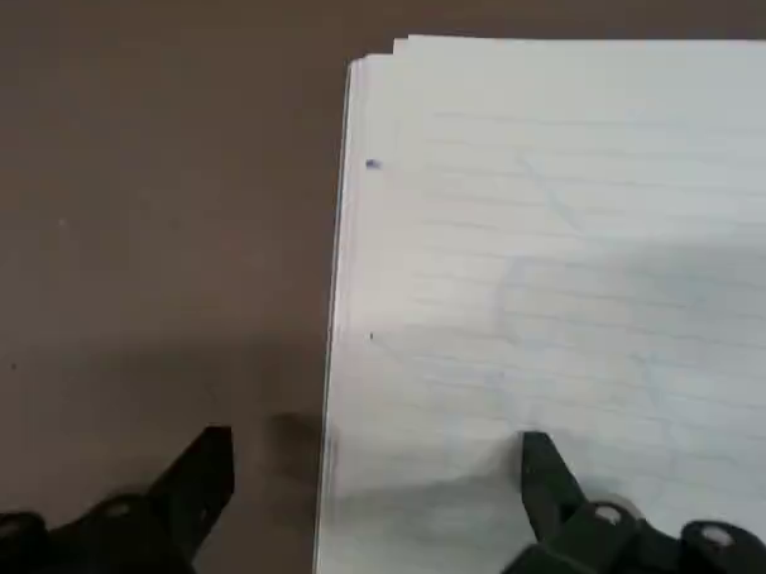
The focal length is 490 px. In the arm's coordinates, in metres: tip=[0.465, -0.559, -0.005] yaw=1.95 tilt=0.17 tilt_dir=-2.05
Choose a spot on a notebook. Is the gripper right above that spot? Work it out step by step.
Notebook: pixel (573, 244)
Going straight down, the gripper lands at: (379, 436)
Gap right in the image: about 0.060 m
Gap up in the image: about 0.060 m
Image right, in the arm's axes = (cos(yaw), sin(yaw)) = (cos(1.95), sin(1.95)) = (-0.370, 0.929)
Image up, in the arm's axes = (-sin(yaw), cos(yaw)) = (-0.929, -0.370)
Move = gap right * image right + gap up * image up = 0.060 * (-0.370, 0.929) + 0.060 * (-0.929, -0.370) = (-0.078, 0.034) m
Target = tip + move = (0.465, -0.559) + (-0.078, 0.034) = (0.387, -0.525) m
Length of the move = sqrt((-0.078)^2 + 0.034^2) = 0.085 m
Lined up (within 0.02 m)? 0.085 >= 0.02, so no
